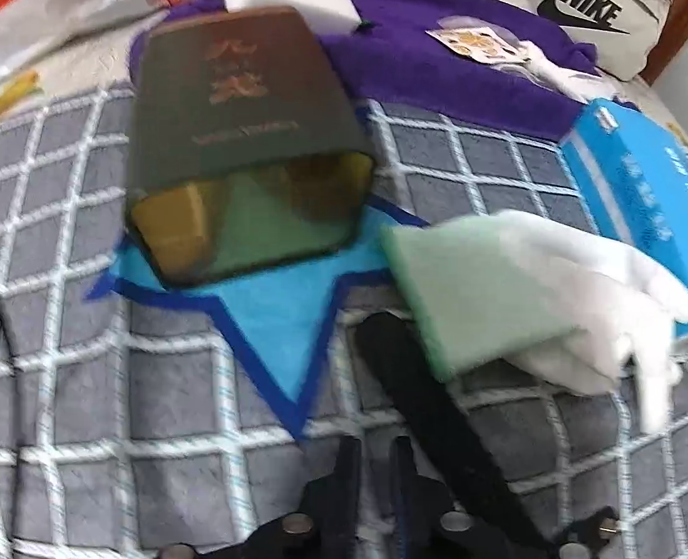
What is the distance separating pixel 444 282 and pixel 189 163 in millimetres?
102

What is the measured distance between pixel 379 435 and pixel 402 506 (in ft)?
0.158

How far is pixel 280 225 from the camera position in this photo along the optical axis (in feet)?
0.439

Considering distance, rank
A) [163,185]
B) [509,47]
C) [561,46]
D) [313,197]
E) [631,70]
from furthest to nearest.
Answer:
[631,70] > [561,46] > [509,47] > [313,197] > [163,185]

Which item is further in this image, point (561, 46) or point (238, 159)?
point (561, 46)

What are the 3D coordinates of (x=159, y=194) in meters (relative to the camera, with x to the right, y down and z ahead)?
(-0.052, -0.026, 0.099)

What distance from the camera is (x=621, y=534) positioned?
11.7 cm

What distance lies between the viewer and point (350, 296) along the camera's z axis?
0.154 meters

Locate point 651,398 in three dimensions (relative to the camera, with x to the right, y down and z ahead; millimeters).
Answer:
(139, 47, 127)

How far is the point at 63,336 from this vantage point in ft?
0.423

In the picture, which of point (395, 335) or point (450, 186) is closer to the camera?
point (395, 335)

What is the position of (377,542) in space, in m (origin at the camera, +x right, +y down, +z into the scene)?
(0.011, 0.089, 0.109)

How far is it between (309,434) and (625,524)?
0.160 metres

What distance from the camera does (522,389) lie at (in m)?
0.141

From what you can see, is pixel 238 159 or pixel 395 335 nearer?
pixel 238 159

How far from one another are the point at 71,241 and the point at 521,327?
0.656ft

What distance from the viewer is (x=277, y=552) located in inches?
2.39

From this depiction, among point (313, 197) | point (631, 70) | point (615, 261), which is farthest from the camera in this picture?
point (631, 70)

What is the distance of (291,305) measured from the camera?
15.0cm

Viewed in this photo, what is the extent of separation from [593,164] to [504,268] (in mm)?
124

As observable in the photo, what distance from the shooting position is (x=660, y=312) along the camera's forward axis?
0.129 metres

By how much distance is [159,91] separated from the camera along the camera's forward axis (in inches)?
4.60

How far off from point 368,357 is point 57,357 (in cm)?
12.9
